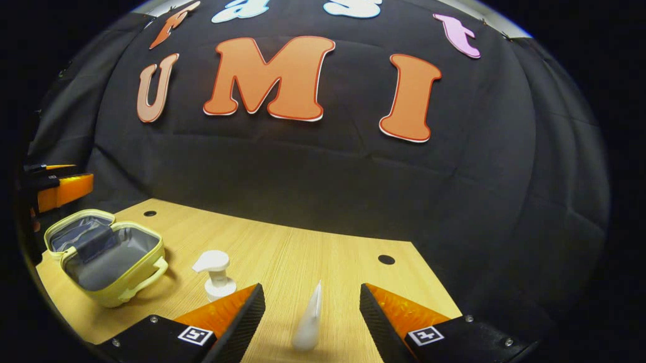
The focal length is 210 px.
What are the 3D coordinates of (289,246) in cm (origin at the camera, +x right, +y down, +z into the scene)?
(-9.2, 20.8, 52.8)

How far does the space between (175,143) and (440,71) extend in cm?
90.1

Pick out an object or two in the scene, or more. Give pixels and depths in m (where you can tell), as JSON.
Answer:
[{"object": "white tube", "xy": [308, 321]}, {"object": "wooden table", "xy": [308, 251], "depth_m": 0.520}, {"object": "white pump bottle", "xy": [216, 275], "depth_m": 0.173}, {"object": "carry handle", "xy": [153, 278]}]

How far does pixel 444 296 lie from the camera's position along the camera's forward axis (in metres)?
0.35

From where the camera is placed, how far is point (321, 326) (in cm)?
26.3

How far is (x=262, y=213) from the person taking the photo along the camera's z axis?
61.8 centimetres

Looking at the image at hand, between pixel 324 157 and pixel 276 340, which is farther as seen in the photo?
pixel 324 157

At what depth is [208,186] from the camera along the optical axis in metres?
0.60

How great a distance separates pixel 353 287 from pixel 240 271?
262 mm

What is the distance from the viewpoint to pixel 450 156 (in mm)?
514

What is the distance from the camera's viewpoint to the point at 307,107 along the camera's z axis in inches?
19.79

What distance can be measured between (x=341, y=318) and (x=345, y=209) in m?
0.36

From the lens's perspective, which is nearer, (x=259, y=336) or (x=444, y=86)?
(x=259, y=336)

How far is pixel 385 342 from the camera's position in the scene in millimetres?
69

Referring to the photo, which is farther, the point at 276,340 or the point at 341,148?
the point at 341,148

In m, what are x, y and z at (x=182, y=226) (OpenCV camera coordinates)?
(-0.450, 0.155, 0.508)

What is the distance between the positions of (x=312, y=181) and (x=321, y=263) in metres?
0.26

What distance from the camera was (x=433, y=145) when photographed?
1.674 ft
